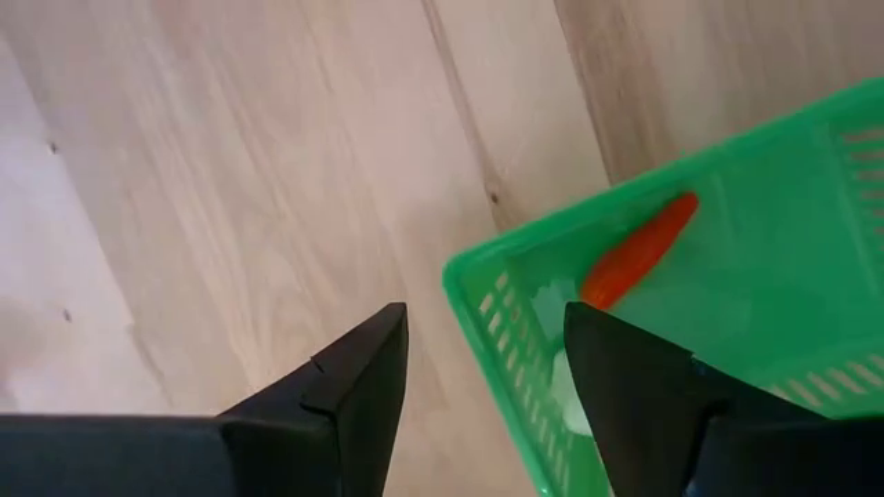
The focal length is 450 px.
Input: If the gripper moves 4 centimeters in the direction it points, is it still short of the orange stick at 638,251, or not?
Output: yes
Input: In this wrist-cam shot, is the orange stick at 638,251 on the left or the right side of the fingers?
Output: right
